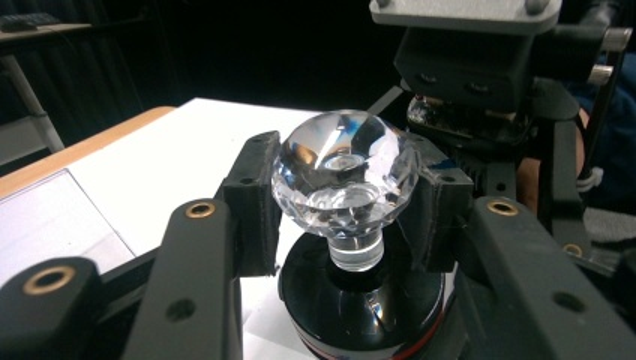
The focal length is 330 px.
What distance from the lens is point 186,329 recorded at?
4.6 cm

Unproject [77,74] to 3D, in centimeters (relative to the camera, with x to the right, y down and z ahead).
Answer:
(-132.3, -58.3, 177.7)

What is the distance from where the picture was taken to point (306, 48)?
42.71 inches

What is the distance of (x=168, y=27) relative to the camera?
4.082 ft

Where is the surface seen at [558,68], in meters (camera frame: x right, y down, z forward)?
(0.082, -0.038, 0.110)

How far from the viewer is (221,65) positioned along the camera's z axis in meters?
1.278

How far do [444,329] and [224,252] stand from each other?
7.6 cm

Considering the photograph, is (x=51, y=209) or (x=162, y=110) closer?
(x=51, y=209)

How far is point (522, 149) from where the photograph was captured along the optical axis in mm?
124

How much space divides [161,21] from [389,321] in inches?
55.81

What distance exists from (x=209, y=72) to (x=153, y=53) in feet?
0.725

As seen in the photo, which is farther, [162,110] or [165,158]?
[162,110]

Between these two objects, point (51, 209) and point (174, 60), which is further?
point (174, 60)

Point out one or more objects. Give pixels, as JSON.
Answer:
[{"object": "clear faceted crystal", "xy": [345, 176]}]

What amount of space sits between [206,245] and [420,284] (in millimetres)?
80

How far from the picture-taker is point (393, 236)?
0.114 meters

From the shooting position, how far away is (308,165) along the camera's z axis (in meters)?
0.084

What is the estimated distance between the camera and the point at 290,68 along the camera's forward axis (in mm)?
1149
